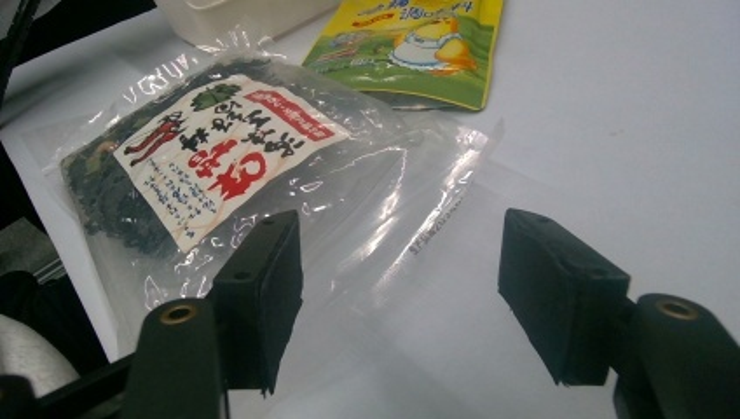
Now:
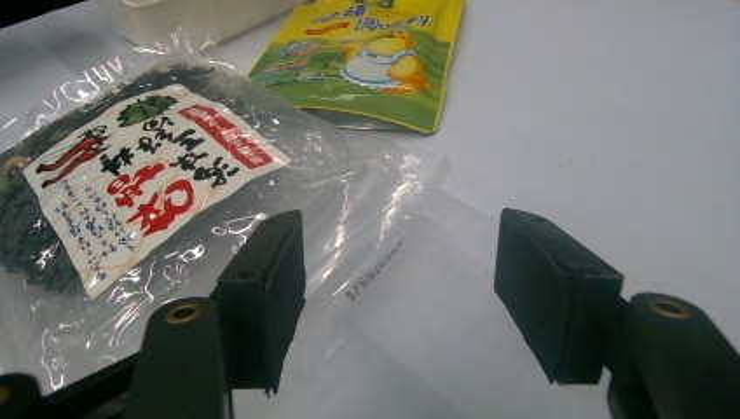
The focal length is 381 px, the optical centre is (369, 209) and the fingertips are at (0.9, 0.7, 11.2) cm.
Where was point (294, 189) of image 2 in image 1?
[356, 157]
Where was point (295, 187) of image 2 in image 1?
[357, 156]
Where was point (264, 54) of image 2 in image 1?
[314, 46]
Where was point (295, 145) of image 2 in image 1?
[354, 121]
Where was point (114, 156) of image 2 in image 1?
[191, 135]
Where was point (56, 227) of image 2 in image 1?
[147, 197]
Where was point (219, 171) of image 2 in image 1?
[286, 144]
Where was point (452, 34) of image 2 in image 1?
[496, 17]
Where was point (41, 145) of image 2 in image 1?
[126, 131]
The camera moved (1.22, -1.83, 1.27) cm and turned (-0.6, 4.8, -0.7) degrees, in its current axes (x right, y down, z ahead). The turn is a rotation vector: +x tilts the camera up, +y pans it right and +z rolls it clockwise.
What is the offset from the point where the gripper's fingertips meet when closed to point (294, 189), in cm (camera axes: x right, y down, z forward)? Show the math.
In image 1: (356, 157)
Lens distortion: small
Without the rotation = (356, 157) rotated by (0.6, -4.8, 0.7) degrees = (325, 152)
Parallax in y = 152 − 189 = -37 px
Pixels from centre = 152 − 209 = -57 px
Depth = (focal length × move down − pixels from centre × move ahead) ÷ parallax = (381 × (-1.83) − (-57) × 1.27) ÷ (-37) = (-697.23 − (-72.39)) ÷ (-37) = -624.84 ÷ (-37) = 16.9 cm
Right of the camera = (x − centre x) × depth ÷ focal length = (294 − 369) × 16.9 ÷ 381 = -3.3 cm
Down from the camera = (y − centre y) × depth ÷ focal length = (189 − 209) × 16.9 ÷ 381 = -0.9 cm
From the fingertips = (right, down, depth) − fingertips = (-3.3, -0.9, 16.9) − (0.9, 0.7, 11.2) = (-4.2, -1.6, 5.7) cm
Between the fingers? no
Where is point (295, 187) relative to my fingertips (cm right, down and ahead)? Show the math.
In image 1: (357, 156)
Lens distortion: small
Without the rotation = (357, 156) rotated by (0.6, -4.8, 0.7) degrees = (326, 151)
Parallax in y = 151 − 187 = -36 px
Pixels from centre = 151 − 209 = -58 px
Depth = (focal length × move down − pixels from centre × move ahead) ÷ parallax = (381 × (-1.83) − (-58) × 1.27) ÷ (-36) = (-697.23 − (-73.66)) ÷ (-36) = -623.57 ÷ (-36) = 17.3 cm
Right of the camera = (x − centre x) × depth ÷ focal length = (295 − 369) × 17.3 ÷ 381 = -3.4 cm
Down from the camera = (y − centre y) × depth ÷ focal length = (187 − 209) × 17.3 ÷ 381 = -1.0 cm
From the fingertips = (right, down, depth) − fingertips = (-3.4, -1.0, 17.3) − (0.9, 0.7, 11.2) = (-4.3, -1.7, 6.1) cm
Between the fingers? no
